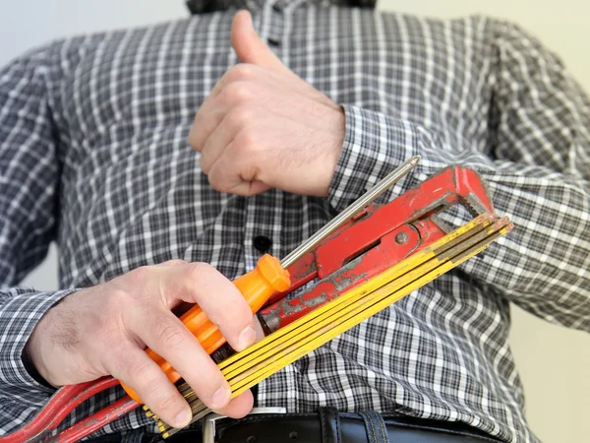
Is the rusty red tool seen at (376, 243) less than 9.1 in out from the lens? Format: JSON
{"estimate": false}
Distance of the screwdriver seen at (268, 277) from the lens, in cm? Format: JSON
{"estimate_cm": 51.1}
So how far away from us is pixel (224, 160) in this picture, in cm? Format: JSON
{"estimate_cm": 63.7}
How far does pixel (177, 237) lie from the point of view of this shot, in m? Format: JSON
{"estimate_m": 0.702}
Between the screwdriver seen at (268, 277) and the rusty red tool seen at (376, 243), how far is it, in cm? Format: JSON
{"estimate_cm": 7.1}
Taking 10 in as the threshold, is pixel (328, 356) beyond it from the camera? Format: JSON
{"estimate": true}
